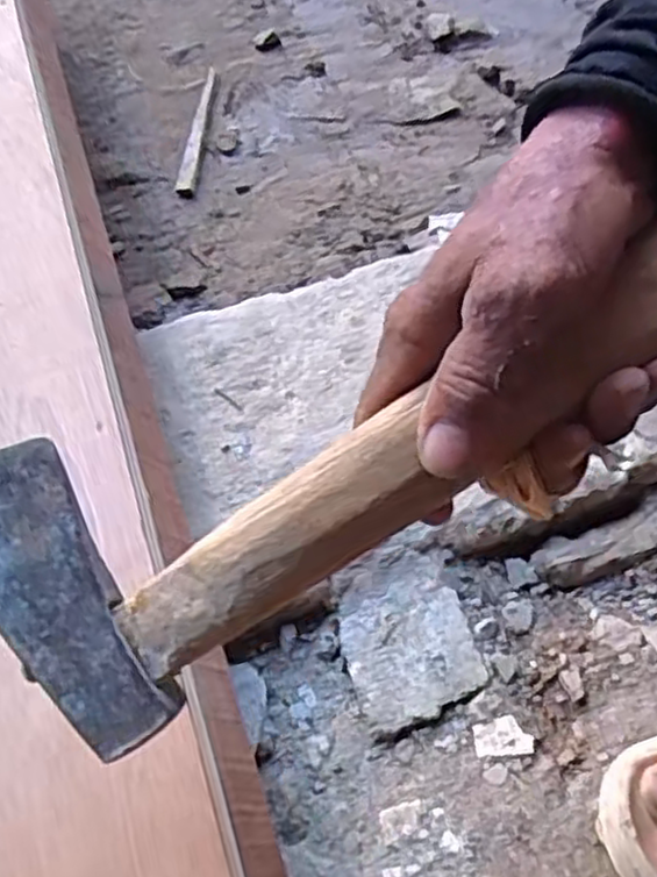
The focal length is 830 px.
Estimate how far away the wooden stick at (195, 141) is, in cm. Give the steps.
Edge pixels: (214, 68), (182, 198)
True size ≈ 13.6 cm
Apparent size = √((214 − 182)² + (198 − 68)²) = 134 px
Depth = focal length × true size / apparent size = 830 × 13.6 / 134 = 84.2 cm
